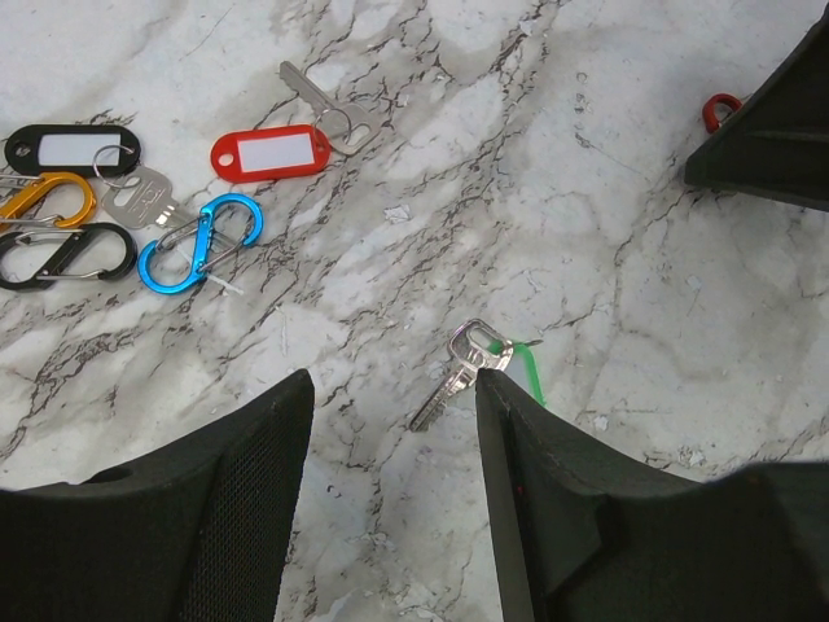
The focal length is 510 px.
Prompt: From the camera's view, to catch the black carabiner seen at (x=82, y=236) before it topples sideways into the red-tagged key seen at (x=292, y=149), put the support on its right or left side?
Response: Right

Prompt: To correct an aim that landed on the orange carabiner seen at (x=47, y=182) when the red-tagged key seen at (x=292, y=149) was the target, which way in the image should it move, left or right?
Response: Right

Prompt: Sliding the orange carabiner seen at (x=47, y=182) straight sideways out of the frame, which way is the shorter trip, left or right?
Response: Left

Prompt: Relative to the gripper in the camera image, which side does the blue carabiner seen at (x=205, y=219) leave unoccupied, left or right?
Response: Right

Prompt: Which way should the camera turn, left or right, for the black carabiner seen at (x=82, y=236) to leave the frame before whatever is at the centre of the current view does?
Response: Right

